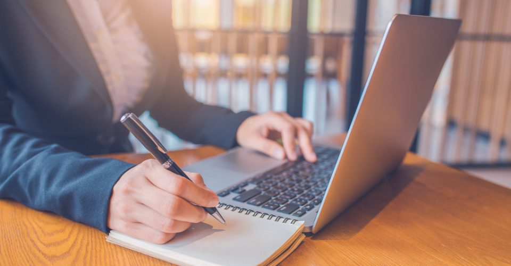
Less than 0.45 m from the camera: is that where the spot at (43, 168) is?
No.
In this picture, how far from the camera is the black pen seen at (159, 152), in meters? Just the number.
0.587
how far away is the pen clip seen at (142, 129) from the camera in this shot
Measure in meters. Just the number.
0.576
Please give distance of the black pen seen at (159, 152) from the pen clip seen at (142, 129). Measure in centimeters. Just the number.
2.8
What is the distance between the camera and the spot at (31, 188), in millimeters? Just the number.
654
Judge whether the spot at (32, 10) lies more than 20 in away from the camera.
Yes.
